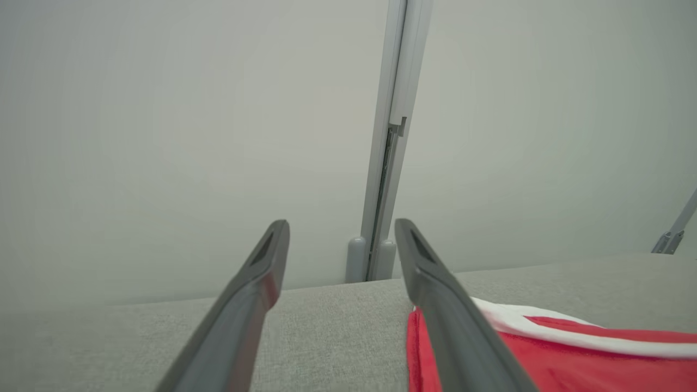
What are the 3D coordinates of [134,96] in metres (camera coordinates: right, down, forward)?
(-0.327, -0.172, 0.396)

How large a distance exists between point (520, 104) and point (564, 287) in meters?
0.375

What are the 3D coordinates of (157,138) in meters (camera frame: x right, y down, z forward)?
(-0.312, -0.115, 0.428)

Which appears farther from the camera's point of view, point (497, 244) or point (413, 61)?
point (497, 244)

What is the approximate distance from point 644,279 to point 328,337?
0.426 m

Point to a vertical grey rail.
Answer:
(390, 135)

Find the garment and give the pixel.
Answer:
[572, 354]

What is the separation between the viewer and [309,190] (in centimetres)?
52.9

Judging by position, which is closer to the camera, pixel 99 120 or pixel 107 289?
pixel 99 120

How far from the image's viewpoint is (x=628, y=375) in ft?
0.564

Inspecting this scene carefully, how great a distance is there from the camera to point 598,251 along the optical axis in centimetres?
78.2

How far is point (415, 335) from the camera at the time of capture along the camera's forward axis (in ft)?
0.737

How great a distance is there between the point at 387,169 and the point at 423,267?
47.6cm

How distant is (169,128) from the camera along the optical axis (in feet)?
1.399

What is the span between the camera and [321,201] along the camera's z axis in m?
0.545

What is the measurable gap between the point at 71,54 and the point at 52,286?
447 millimetres

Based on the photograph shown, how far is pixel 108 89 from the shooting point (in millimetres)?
384

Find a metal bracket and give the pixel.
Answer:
[672, 234]

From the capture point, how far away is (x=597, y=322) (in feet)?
0.822

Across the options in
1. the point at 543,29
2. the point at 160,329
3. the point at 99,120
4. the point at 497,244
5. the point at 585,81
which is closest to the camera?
the point at 160,329
